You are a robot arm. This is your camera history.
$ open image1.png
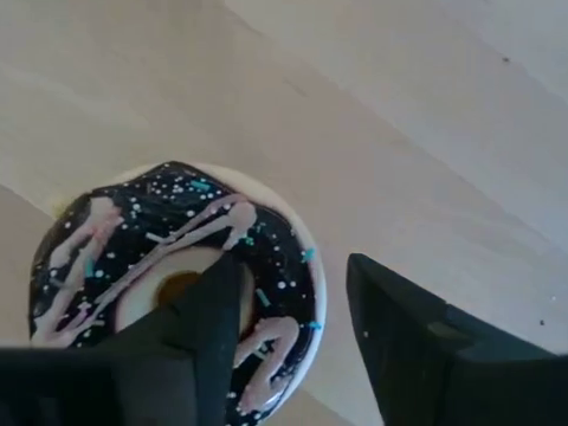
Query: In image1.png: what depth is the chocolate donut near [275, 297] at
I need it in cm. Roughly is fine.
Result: 10
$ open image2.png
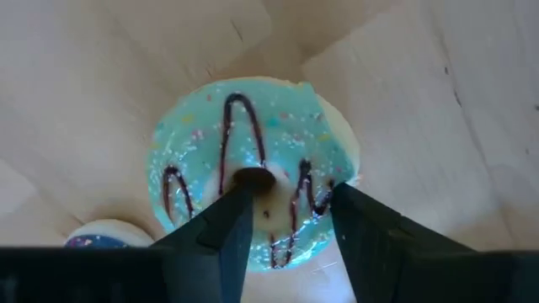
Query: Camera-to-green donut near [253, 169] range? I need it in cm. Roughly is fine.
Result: 9
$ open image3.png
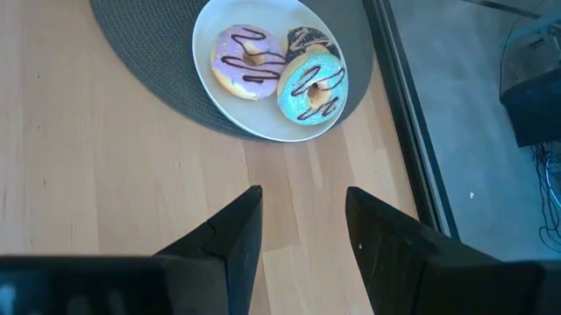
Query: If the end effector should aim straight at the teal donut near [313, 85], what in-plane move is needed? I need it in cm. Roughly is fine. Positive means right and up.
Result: [2, 2]
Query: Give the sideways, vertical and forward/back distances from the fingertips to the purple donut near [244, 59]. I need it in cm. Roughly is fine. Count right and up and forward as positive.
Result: [-5, 5, 22]
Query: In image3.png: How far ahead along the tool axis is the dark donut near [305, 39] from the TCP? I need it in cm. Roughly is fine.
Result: 28
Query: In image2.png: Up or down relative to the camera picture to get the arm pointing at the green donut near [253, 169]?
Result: up
